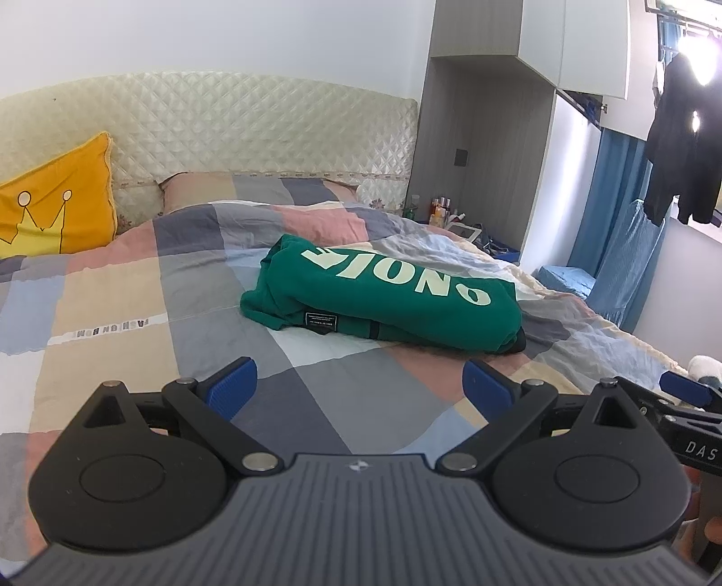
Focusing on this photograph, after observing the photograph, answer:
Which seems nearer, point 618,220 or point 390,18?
point 390,18

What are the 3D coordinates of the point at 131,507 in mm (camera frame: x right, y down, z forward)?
(-42, 41, 41)

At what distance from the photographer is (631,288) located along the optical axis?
1.43 metres

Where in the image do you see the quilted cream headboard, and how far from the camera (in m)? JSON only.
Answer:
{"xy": [253, 122], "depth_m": 0.973}

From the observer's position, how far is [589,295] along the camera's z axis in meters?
1.44

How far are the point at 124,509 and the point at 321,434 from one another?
1.141 feet

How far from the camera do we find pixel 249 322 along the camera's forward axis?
1.778 ft

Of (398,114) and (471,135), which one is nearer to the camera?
(398,114)

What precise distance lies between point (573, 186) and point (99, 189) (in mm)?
2194

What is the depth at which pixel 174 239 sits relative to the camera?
2.416 feet

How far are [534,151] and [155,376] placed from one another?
168.5 centimetres

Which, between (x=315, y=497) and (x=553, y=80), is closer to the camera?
(x=315, y=497)

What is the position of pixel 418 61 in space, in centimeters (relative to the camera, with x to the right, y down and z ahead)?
(24.8, -95.6, 121.8)

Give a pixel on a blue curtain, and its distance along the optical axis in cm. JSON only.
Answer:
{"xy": [618, 189], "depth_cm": 165.5}

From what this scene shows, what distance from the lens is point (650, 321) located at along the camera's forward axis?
5.691 feet

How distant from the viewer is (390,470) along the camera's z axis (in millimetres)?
60

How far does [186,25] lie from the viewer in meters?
0.73

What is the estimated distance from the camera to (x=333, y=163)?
1.18 metres

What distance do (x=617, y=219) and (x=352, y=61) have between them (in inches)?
72.83

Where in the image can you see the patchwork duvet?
[113,307]
